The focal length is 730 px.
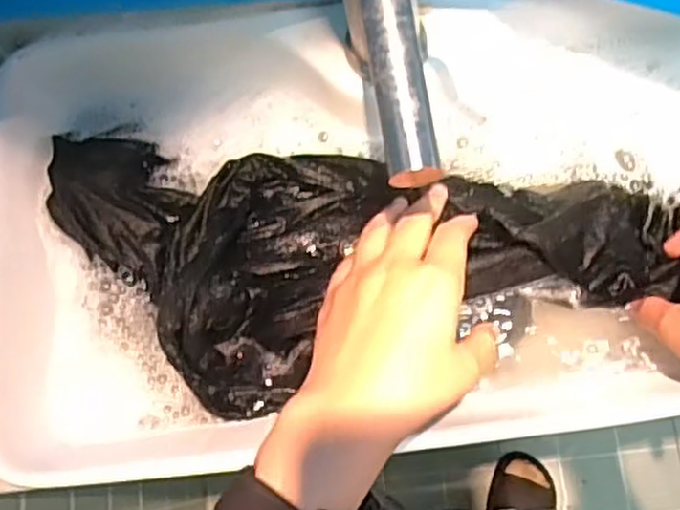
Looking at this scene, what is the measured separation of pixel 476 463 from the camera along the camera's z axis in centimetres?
123.8

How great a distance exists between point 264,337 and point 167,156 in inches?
6.02

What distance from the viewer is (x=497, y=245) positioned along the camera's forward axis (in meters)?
0.473

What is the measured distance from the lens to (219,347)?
49.0 cm

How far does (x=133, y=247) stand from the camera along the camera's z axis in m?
0.506

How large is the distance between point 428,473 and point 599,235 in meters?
0.840

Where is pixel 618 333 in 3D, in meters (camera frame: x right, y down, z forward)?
(0.184, 0.052, 0.475)

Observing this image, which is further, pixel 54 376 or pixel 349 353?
pixel 54 376

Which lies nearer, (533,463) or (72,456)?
(72,456)

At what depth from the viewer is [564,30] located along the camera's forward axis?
521 mm

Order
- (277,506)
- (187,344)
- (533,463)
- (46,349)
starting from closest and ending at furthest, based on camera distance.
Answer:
(277,506)
(187,344)
(46,349)
(533,463)

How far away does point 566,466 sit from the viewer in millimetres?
1212

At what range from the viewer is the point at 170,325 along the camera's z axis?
44.7 centimetres

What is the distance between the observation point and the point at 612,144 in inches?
19.64

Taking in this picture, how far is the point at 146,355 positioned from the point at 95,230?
0.299 feet

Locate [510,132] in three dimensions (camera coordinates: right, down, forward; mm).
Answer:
(120, -87, 509)

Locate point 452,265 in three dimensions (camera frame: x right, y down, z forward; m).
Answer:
(0.058, 0.006, 0.375)

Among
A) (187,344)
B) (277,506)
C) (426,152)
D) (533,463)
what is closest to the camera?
(277,506)

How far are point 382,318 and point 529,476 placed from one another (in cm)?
94.9

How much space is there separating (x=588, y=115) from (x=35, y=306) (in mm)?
396

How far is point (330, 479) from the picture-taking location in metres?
0.314

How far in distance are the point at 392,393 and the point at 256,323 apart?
0.181m

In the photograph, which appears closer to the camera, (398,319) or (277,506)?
(277,506)
